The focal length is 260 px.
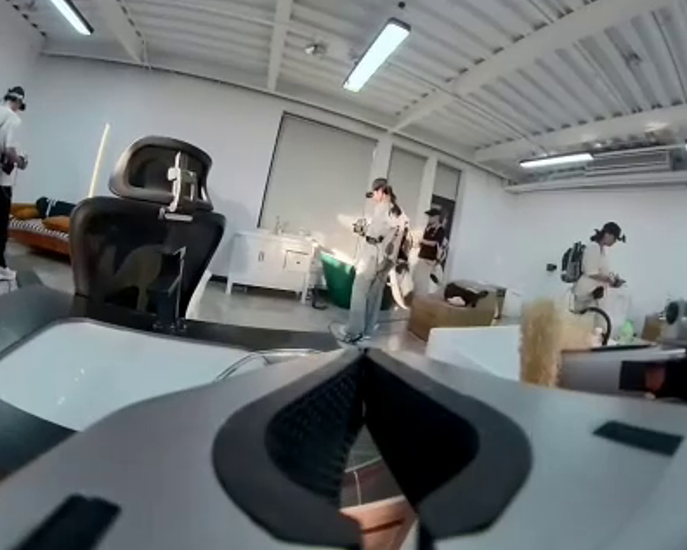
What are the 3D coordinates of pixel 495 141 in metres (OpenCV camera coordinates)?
(2.437, -2.062, 3.382)

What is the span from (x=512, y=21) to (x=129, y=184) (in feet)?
8.375

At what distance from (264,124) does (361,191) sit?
173.7 centimetres

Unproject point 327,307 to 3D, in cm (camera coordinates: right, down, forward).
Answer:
(-20.8, 41.8, 333.4)

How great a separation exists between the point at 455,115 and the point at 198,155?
3.463 m

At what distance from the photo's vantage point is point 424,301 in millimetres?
2769

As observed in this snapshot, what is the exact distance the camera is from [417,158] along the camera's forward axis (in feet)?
12.971

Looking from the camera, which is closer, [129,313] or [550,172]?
[129,313]

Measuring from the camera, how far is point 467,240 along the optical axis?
4.391 metres

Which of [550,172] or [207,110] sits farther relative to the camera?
[550,172]

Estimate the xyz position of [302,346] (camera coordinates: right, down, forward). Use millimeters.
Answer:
(-94, 166, 609)

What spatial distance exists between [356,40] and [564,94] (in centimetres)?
228.8

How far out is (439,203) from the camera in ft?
13.824

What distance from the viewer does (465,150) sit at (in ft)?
12.757

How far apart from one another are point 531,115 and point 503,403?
3782 millimetres

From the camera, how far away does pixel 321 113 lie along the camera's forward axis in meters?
3.307

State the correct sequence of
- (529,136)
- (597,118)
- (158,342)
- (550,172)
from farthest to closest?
(550,172)
(529,136)
(597,118)
(158,342)

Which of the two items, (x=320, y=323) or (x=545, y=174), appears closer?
(x=320, y=323)

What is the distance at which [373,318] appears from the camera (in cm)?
256.1

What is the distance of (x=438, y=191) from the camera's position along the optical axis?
416.1cm

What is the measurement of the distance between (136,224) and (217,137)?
3.060 m

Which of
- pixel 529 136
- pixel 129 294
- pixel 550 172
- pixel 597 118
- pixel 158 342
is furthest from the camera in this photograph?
pixel 550 172

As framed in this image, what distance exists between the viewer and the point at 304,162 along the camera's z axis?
3466mm
